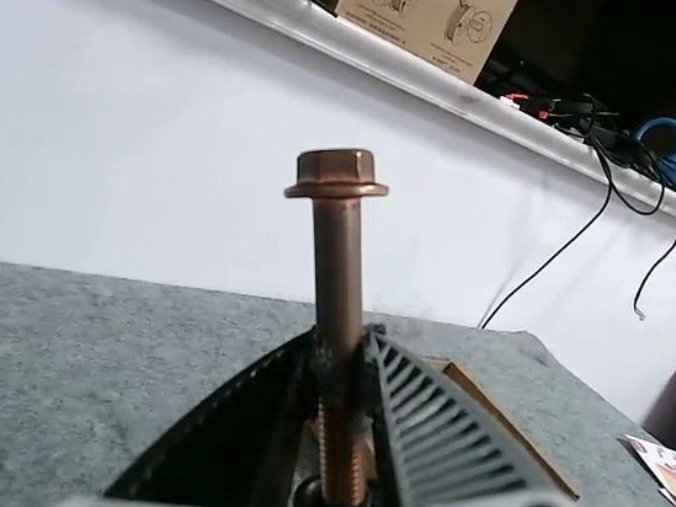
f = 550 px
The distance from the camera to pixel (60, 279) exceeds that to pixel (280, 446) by 33.1 cm.
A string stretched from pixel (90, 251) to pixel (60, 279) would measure 3.3 cm.
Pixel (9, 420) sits 28.2 cm from the camera.
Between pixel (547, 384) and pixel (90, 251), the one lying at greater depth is pixel (547, 384).
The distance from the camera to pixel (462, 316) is 72.1 cm.
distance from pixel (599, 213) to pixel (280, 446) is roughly 73.4 cm
